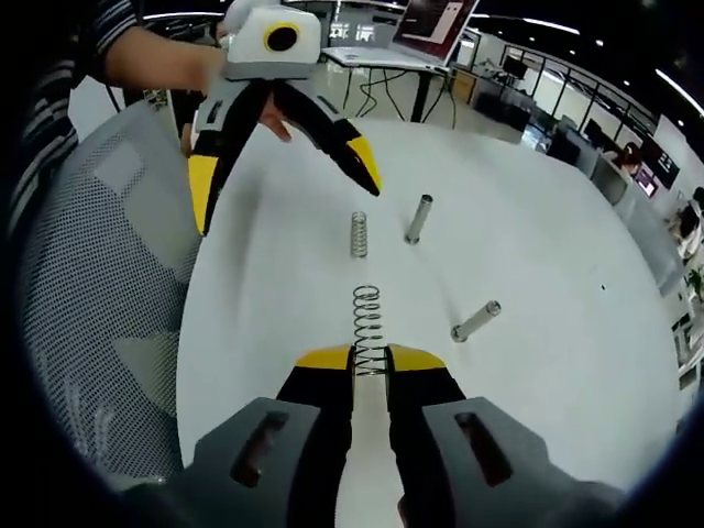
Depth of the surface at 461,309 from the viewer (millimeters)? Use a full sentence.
Relative to the camera, the surface at 461,309 sits at a depth of 211 millimeters.
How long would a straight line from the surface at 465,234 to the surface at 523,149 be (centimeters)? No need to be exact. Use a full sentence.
The estimated distance from the surface at 523,149 to the surface at 465,234 is 66 centimeters.
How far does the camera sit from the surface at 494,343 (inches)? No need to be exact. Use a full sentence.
The surface at 494,343 is at a depth of 7 inches.
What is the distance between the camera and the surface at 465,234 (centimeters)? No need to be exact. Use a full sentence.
The distance between the lens and the surface at 465,234 is 29 centimeters.
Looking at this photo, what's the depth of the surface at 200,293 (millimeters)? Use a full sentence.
The surface at 200,293 is at a depth of 180 millimeters.
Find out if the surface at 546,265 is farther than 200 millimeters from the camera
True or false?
True
